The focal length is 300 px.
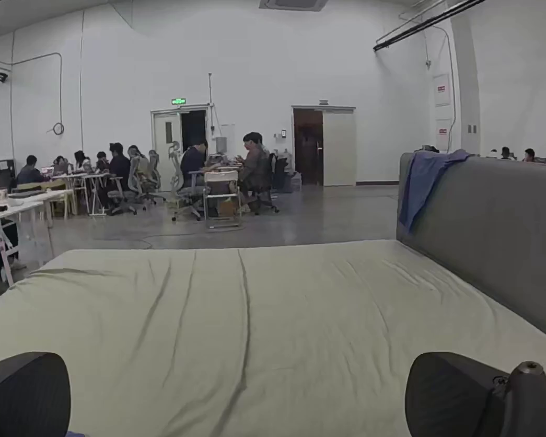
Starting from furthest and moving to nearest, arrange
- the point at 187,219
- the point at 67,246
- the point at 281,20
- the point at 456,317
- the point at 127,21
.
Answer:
the point at 281,20, the point at 127,21, the point at 187,219, the point at 67,246, the point at 456,317

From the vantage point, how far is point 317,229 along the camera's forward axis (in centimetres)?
398.9

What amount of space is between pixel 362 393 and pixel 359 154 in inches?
305.17

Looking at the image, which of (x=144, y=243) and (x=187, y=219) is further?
(x=187, y=219)

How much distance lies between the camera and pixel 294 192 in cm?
683.7

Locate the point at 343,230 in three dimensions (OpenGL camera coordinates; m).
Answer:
(0.935, -0.164, -3.882)

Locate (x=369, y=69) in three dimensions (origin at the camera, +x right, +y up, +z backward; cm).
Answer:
(273.7, 399.6, -725.8)

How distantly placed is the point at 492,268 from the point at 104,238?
3.911 metres

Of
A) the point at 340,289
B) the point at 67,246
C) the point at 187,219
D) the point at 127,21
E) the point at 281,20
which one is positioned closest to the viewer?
the point at 340,289

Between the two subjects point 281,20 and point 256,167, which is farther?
point 281,20

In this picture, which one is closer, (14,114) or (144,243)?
(144,243)

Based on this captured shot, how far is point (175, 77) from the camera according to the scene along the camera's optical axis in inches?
261.17

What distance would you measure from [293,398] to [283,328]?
29.1 centimetres

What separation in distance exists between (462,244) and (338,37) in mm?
7702

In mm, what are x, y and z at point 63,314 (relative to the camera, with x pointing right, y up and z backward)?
(-731, -355, -843)

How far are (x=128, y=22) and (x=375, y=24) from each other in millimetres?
6687

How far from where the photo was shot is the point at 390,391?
605 mm

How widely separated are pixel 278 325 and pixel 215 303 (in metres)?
0.255

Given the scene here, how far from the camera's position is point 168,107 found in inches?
266.83

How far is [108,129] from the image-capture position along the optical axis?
663.4 centimetres

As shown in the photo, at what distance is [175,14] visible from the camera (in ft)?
20.439

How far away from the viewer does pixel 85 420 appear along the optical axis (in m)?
0.459

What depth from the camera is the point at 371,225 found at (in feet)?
13.521
